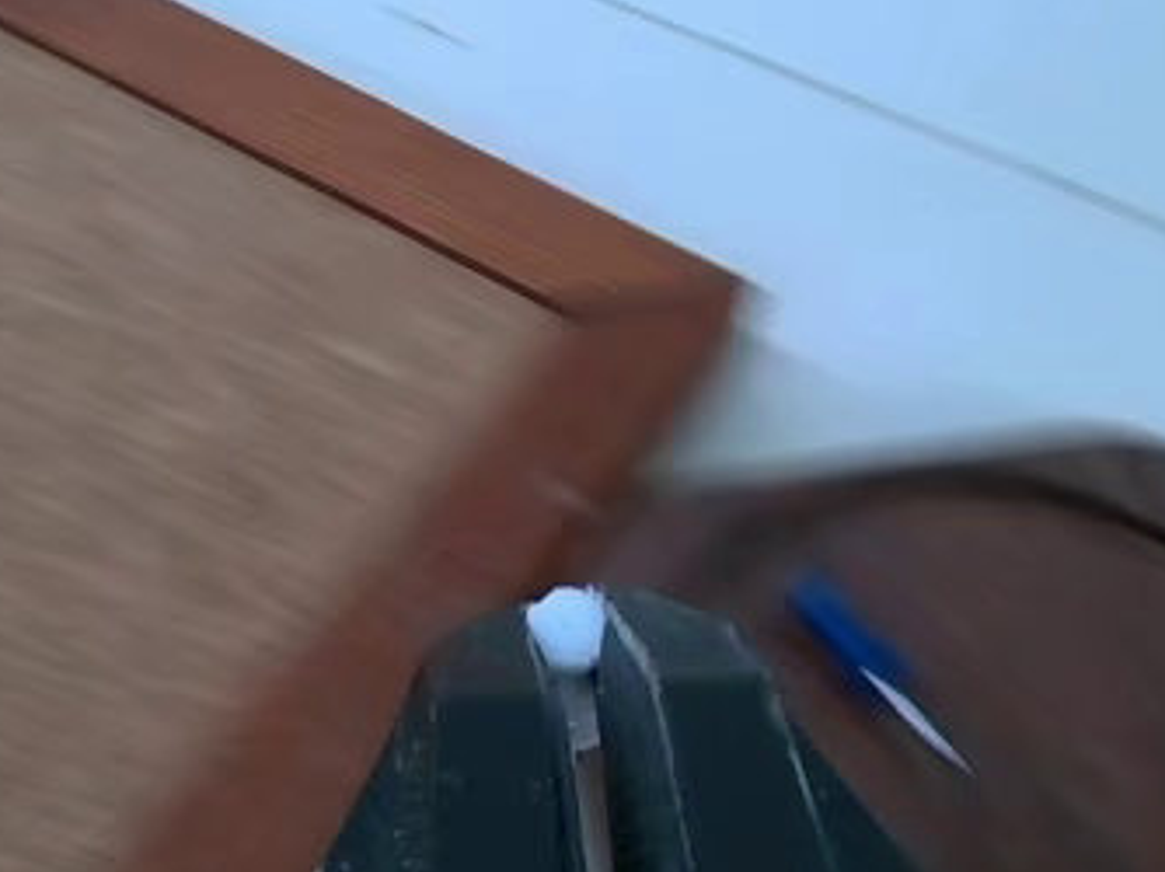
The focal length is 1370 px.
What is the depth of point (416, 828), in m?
0.071
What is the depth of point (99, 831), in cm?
13.4
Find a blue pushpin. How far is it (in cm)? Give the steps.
Position in the image: (873, 671)
Edge pixels: (791, 589), (969, 767)
Size in the image = √((969 − 791)² + (767 − 589)²) = 252 px
Actual size ≈ 2.6 cm
Depth = focal length × actual size / size in the image = 1370 × 2.6 / 252 = 14.1 cm
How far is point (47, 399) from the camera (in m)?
0.163
